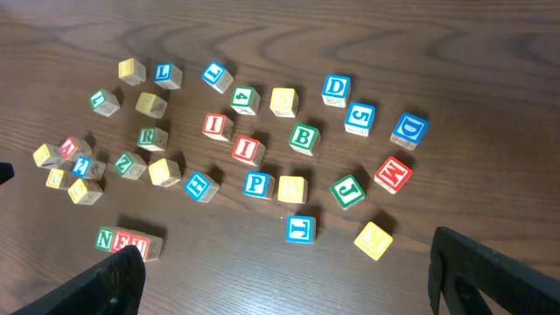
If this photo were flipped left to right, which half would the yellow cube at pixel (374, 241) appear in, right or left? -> left
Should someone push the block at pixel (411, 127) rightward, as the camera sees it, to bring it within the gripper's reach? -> no
